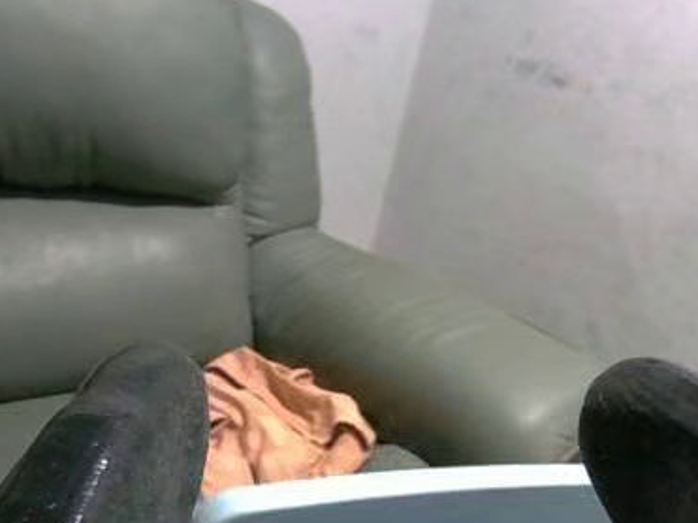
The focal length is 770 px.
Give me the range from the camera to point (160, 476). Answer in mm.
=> 79 mm.
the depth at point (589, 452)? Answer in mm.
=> 102 mm.
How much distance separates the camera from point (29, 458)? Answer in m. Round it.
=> 0.07 m.
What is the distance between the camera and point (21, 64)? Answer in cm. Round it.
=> 91 cm.
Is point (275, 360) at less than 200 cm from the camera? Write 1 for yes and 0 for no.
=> 1
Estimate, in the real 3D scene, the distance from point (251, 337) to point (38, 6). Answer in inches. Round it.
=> 20 in.
